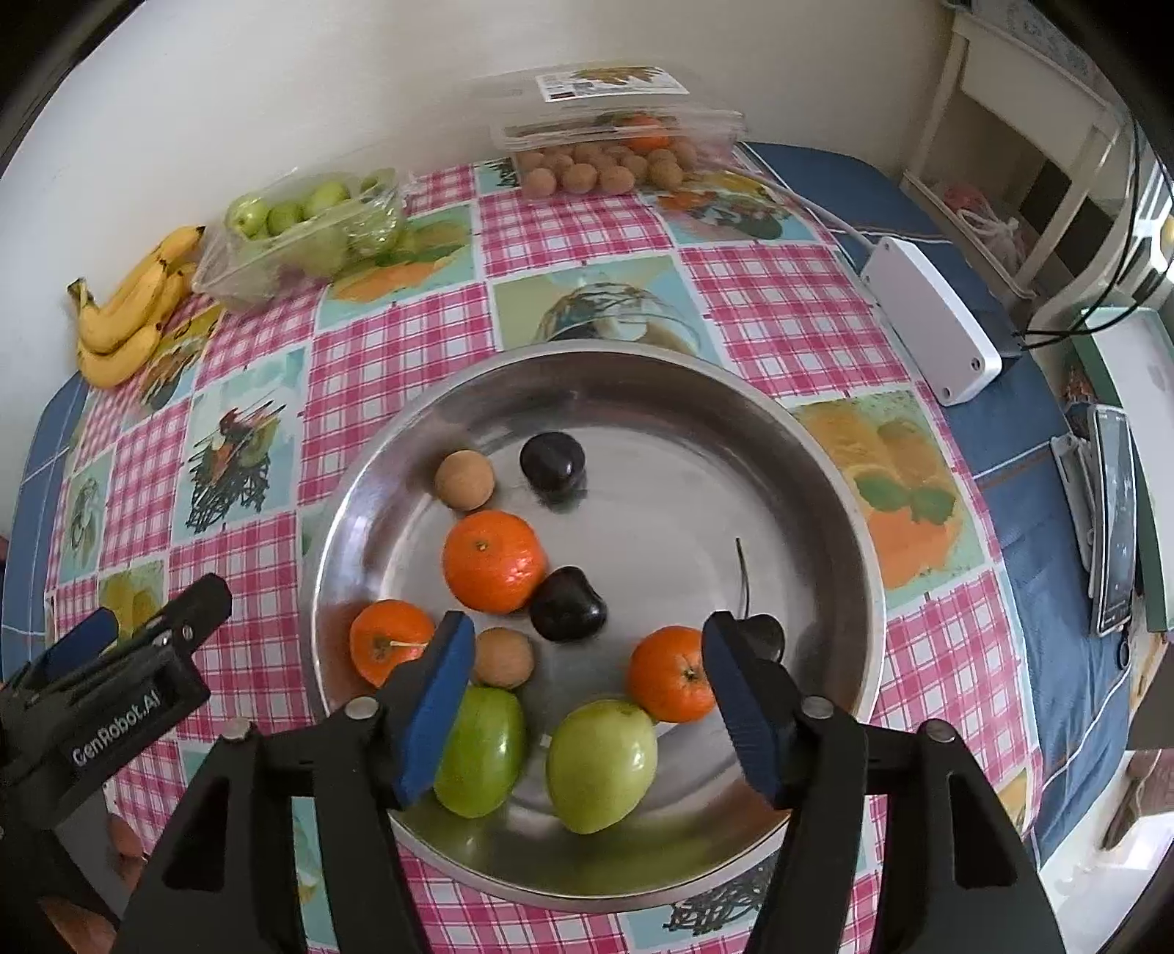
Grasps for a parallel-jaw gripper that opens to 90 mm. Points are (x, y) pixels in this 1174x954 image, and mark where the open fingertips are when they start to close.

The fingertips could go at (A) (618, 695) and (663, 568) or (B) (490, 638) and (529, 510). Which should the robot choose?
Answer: B

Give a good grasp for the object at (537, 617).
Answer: [[506, 650], [556, 514]]

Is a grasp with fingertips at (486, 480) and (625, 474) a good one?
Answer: Yes

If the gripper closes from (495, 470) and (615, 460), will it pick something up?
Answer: Yes

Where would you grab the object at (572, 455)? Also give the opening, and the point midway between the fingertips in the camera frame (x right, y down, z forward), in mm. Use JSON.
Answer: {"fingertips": [[481, 459], [632, 483]], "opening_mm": 71, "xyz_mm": [-14, -15, 203]}

